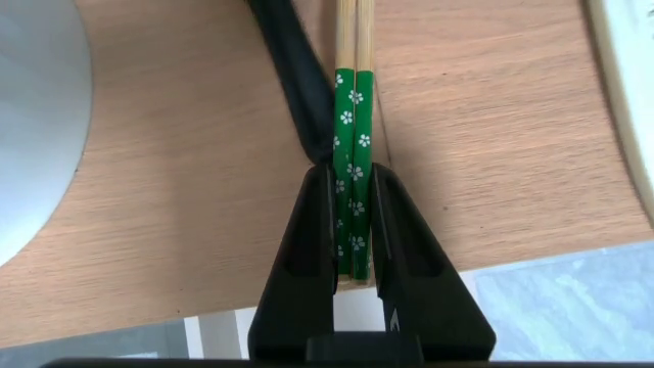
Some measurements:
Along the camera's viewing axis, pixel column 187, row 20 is 0.15 metres out.
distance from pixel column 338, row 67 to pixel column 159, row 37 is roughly 0.09 metres
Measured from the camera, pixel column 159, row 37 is 0.15 metres away.
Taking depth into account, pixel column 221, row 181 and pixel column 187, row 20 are 0.08 metres apart.
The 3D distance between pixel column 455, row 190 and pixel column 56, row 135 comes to 0.16 metres.
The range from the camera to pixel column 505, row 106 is 0.14 metres.
